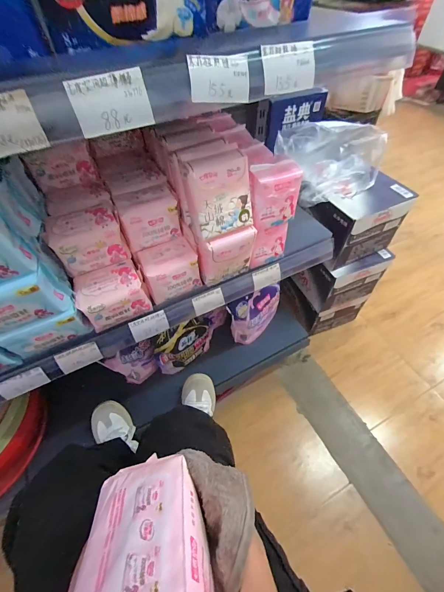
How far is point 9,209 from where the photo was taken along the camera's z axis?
1.153ft

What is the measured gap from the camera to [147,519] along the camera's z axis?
7.10 inches

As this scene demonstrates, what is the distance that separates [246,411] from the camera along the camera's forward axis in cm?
94.4

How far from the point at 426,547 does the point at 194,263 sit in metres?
0.958

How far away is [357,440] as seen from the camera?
0.893m

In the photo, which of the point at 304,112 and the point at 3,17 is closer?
the point at 3,17

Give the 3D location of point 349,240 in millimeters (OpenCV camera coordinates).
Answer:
(339, -147, 744)

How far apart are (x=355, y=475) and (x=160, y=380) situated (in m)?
0.666

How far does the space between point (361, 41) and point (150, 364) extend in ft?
6.725

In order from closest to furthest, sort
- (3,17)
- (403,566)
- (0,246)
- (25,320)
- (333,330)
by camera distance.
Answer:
(3,17), (0,246), (25,320), (403,566), (333,330)

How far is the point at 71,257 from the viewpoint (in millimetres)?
435

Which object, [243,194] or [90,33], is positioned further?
[243,194]

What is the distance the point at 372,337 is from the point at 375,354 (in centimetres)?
7.9

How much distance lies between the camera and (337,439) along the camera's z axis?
0.909 m

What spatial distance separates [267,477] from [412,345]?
733 millimetres

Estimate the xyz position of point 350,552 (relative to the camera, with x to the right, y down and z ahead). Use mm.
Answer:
(332, 665, 724)

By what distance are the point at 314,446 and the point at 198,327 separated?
1.757ft

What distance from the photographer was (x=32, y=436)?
0.723 m

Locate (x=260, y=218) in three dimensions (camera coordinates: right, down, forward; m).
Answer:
(0.067, -0.136, 0.489)

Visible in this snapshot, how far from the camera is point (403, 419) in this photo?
0.923 m

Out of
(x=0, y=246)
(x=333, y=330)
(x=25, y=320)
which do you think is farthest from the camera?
(x=333, y=330)

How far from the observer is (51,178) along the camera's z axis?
0.468 m

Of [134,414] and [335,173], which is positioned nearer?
[335,173]
